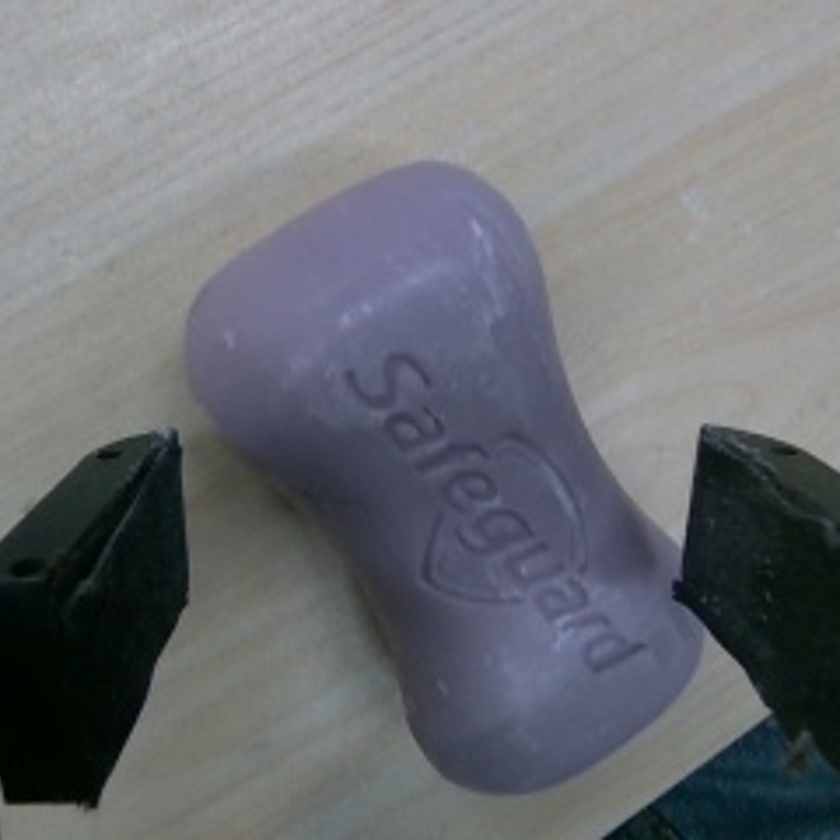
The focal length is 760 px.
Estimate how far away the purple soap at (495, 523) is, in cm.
11.0
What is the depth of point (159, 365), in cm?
12.0
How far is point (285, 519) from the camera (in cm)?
12.9
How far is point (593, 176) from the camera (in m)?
0.14
